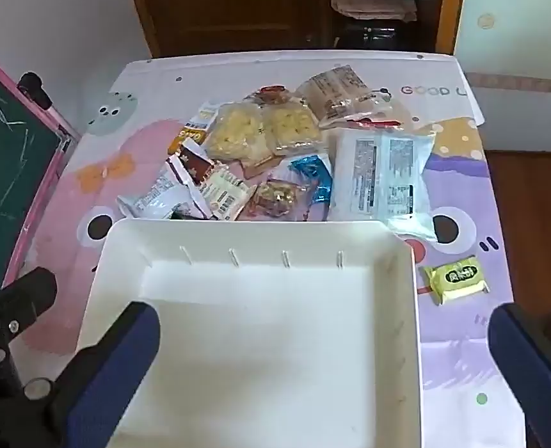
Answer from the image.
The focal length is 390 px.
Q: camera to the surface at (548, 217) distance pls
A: Approx. 112.7 centimetres.
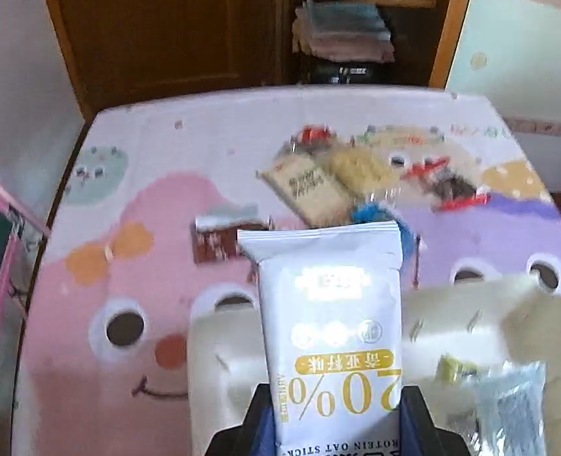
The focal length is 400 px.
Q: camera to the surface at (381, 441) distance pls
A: Approx. 9.8 centimetres.
